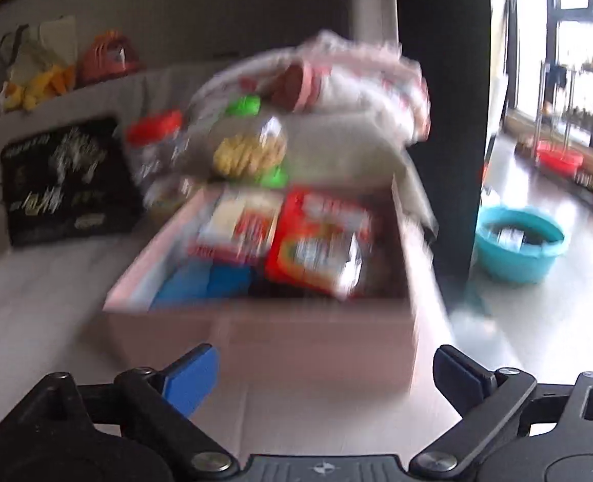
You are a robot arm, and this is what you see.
(1) Checking: how far is the spot at pixel x=192, y=168 from the spot at pixel x=156, y=8? Measure in cm.
Solution: 102.6
(2) Which is further off, the spot at pixel x=563, y=29 or the spot at pixel x=484, y=236?
Solution: spot at pixel x=563, y=29
(3) From the camera's point of view, which is nearer: the spot at pixel x=432, y=217 or the spot at pixel x=192, y=168?
Solution: spot at pixel x=192, y=168
(4) how far the spot at pixel x=432, y=217 from the spot at pixel x=484, y=236
Measure in cm.
Solution: 21.8
(5) What's nearer the camera in this picture, the spot at pixel x=156, y=8 or the spot at pixel x=99, y=259?
Solution: spot at pixel x=99, y=259
